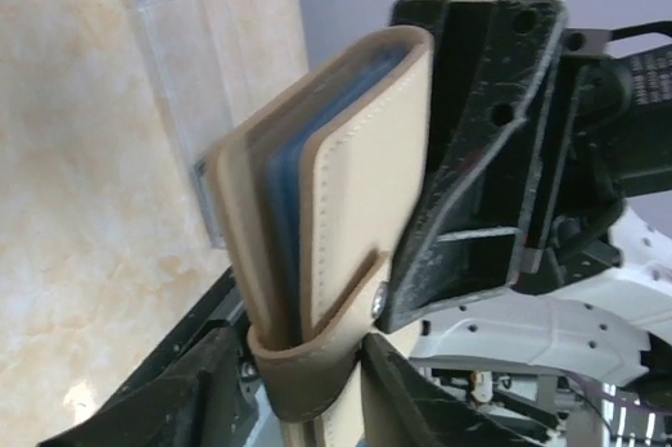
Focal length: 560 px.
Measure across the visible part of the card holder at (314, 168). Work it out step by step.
Actual span ≈ 9.2 cm
Edges: (282, 435), (326, 63)
Apparent span = √((326 − 282)² + (435 − 63)²) = 375 px
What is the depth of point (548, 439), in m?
1.425
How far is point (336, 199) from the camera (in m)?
0.116
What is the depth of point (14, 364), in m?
0.273
